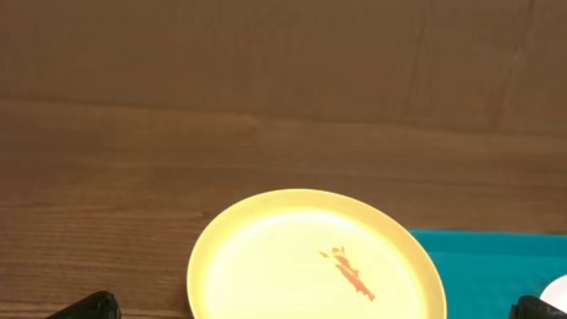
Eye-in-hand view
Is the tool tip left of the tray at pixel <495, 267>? yes
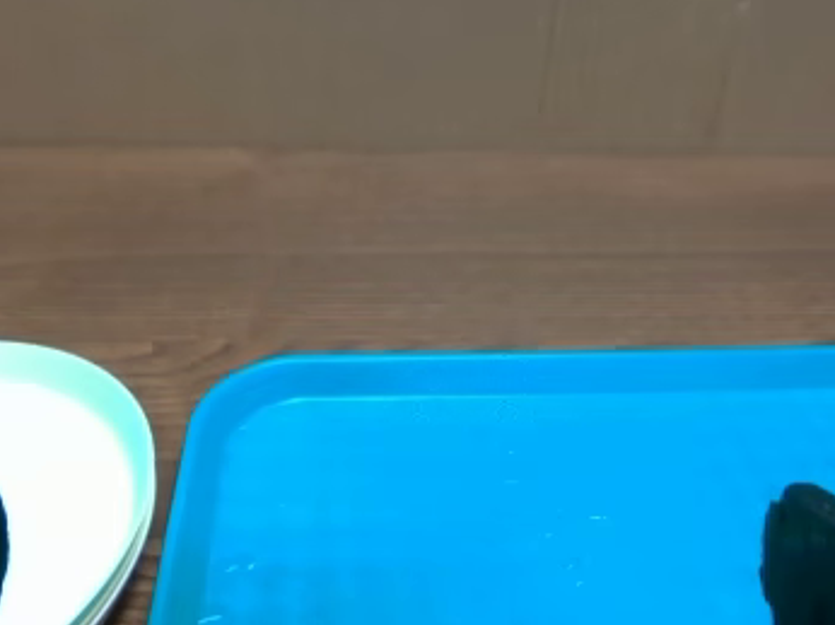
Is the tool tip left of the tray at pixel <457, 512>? yes
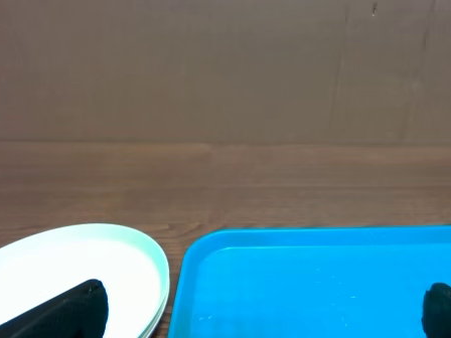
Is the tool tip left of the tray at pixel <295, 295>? yes
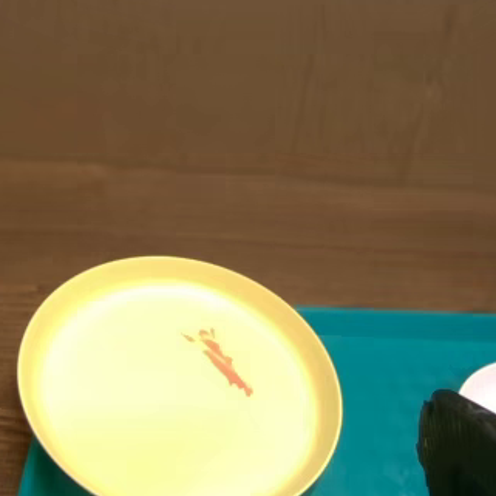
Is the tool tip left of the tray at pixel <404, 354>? yes
